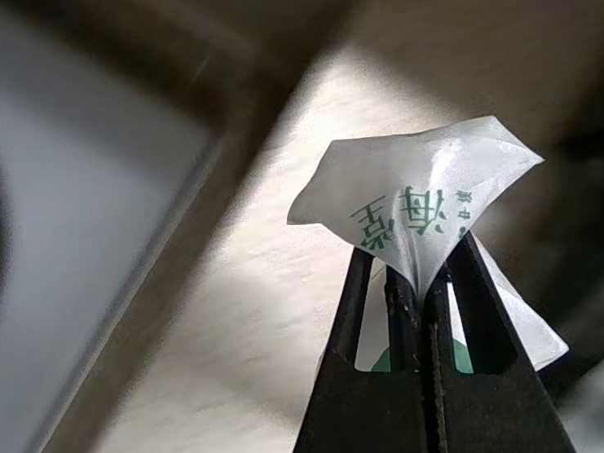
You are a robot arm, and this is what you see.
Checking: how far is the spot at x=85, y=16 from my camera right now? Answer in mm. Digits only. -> 483
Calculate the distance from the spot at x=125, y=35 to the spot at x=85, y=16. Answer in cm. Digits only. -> 3.7
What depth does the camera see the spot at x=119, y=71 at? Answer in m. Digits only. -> 0.475
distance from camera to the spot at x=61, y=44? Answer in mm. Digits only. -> 477
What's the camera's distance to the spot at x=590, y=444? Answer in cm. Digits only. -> 16.5
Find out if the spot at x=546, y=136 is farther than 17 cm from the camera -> yep
